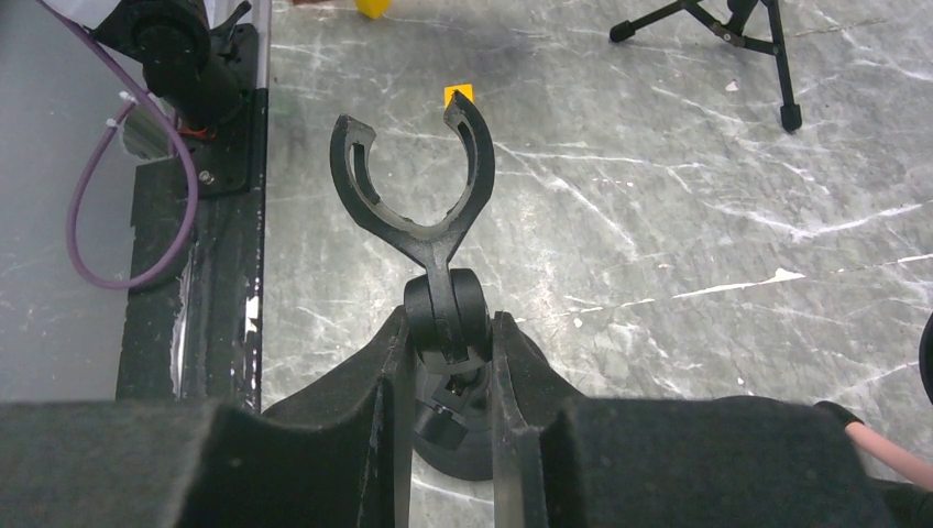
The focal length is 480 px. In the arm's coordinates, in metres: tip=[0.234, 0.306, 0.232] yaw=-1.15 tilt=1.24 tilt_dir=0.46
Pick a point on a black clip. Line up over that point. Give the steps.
Black clip: pixel (445, 303)
Spot straight below the gripper: (456, 321)
Error right in the picture ≈ 0.001 m
Error up in the picture ≈ -0.003 m
Picture right, in the arm's axes = (cos(yaw), sin(yaw)) = (cos(-1.15), sin(-1.15)) = (0.408, -0.913)
Picture up, in the arm's axes = (-sin(yaw), cos(yaw)) = (0.913, 0.408)
Move = error right · picture right + error up · picture up = 0.001 · (0.408, -0.913) + (-0.003) · (0.913, 0.408) = (-0.002, -0.002) m
Goal = tip + move = (0.234, 0.306) + (-0.002, -0.002) = (0.232, 0.304) m
Distance to move = √((-0.002)² + (-0.002)²) = 0.003 m
Lined up to begin with (within 0.02 m)? 0.003 < 0.02, so yes
